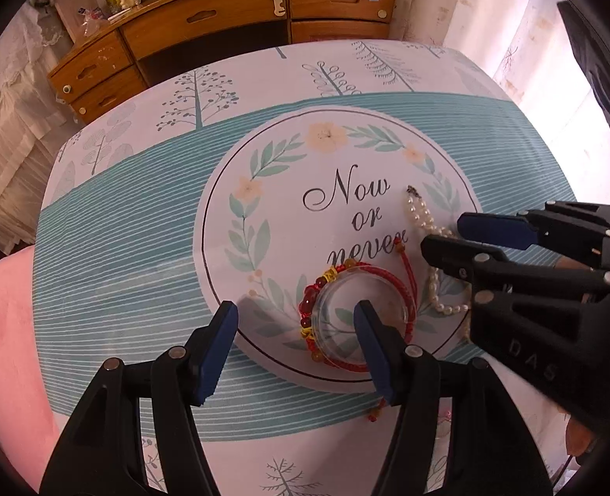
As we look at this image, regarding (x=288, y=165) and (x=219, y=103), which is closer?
(x=288, y=165)

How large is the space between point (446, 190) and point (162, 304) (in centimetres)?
20.8

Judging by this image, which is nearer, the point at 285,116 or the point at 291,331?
the point at 291,331

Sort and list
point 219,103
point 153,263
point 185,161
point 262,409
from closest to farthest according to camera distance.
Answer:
point 262,409 < point 153,263 < point 185,161 < point 219,103

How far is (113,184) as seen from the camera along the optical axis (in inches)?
6.16

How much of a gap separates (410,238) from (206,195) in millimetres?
136

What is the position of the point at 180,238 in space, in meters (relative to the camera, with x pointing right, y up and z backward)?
(-0.080, 0.006, -0.140)

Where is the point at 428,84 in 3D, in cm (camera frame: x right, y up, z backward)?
(13.8, 17.8, -19.3)

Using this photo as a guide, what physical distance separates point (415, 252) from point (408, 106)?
0.14 m

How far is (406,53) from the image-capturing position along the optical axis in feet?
0.71

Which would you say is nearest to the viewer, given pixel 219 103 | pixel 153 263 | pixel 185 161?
pixel 153 263

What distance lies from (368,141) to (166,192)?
0.508 feet

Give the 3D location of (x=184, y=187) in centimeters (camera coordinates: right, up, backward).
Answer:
(-8.6, 4.3, -15.2)

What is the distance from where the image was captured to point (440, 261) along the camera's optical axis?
11.5 centimetres

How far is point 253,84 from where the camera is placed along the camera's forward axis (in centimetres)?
18.7

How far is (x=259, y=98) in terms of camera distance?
180mm

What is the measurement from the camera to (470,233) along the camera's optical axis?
0.413ft

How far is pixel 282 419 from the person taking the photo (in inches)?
4.26

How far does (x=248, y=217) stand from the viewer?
144 mm

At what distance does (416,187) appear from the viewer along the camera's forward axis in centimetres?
15.0

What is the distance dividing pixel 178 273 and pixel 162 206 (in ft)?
0.17

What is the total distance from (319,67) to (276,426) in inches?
11.81

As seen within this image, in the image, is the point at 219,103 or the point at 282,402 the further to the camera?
the point at 219,103
